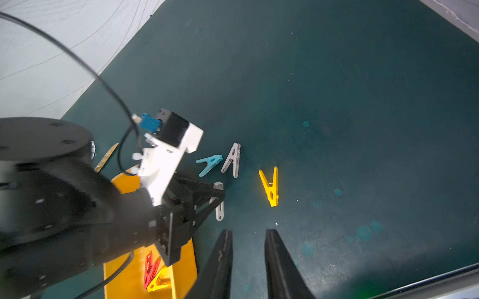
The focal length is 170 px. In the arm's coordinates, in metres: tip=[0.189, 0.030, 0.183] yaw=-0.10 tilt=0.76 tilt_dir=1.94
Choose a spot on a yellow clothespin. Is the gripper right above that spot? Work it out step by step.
Yellow clothespin: at (272, 189)
Spot straight below the gripper: (290, 207)
Offset right in the picture ≈ -0.027 m
Offset up in the picture ≈ 0.024 m
Picture right, in the arm's axes = (cos(yaw), sin(yaw)) = (cos(-0.10), sin(-0.10)) = (0.995, -0.100)
Picture up, in the arm's axes = (-sin(yaw), cos(yaw)) = (0.100, 0.995)
Move = offset right · picture right + offset up · picture up = -0.027 · (0.995, -0.100) + 0.024 · (0.100, 0.995) = (-0.024, 0.027) m
Target = tip + move = (0.189, 0.030) + (-0.024, 0.027) = (0.165, 0.057) m
Distance to move = √((-0.024)² + 0.027²) = 0.036 m
Lined up (within 0.02 m)? 0.036 ≥ 0.02, so no
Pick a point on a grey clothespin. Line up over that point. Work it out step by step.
Grey clothespin: at (233, 157)
Spot straight below the gripper: (290, 207)
Offset right in the picture ≈ -0.094 m
Offset up in the picture ≈ 0.076 m
Picture right, in the arm's axes = (cos(yaw), sin(yaw)) = (cos(-0.10), sin(-0.10)) = (0.995, -0.100)
Picture up, in the arm's axes = (-sin(yaw), cos(yaw)) = (0.100, 0.995)
Move = offset right · picture right + offset up · picture up = -0.094 · (0.995, -0.100) + 0.076 · (0.100, 0.995) = (-0.086, 0.085) m
Target = tip + move = (0.189, 0.030) + (-0.086, 0.085) = (0.103, 0.115) m
Distance to move = √((-0.086)² + 0.085²) = 0.121 m
Lined up already (within 0.02 m)? 0.121 ≥ 0.02, so no
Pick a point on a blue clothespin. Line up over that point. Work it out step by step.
Blue clothespin: at (212, 161)
Spot straight below the gripper: (290, 207)
Offset right in the picture ≈ -0.141 m
Offset up in the picture ≈ 0.071 m
Picture right, in the arm's axes = (cos(yaw), sin(yaw)) = (cos(-0.10), sin(-0.10)) = (0.995, -0.100)
Picture up, in the arm's axes = (-sin(yaw), cos(yaw)) = (0.100, 0.995)
Move = offset right · picture right + offset up · picture up = -0.141 · (0.995, -0.100) + 0.071 · (0.100, 0.995) = (-0.133, 0.085) m
Target = tip + move = (0.189, 0.030) + (-0.133, 0.085) = (0.056, 0.115) m
Distance to move = √((-0.133)² + 0.085²) = 0.158 m
Lined up already (within 0.02 m)? 0.158 ≥ 0.02, so no
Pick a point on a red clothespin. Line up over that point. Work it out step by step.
Red clothespin: at (152, 267)
Spot straight below the gripper: (290, 207)
Offset right in the picture ≈ -0.270 m
Offset up in the picture ≈ -0.122 m
Picture right, in the arm's axes = (cos(yaw), sin(yaw)) = (cos(-0.10), sin(-0.10)) = (0.995, -0.100)
Picture up, in the arm's axes = (-sin(yaw), cos(yaw)) = (0.100, 0.995)
Move = offset right · picture right + offset up · picture up = -0.270 · (0.995, -0.100) + (-0.122) · (0.100, 0.995) = (-0.281, -0.094) m
Target = tip + move = (0.189, 0.030) + (-0.281, -0.094) = (-0.092, -0.064) m
Distance to move = √((-0.281)² + (-0.094)²) = 0.296 m
Lined up already (within 0.02 m)? 0.296 ≥ 0.02, so no
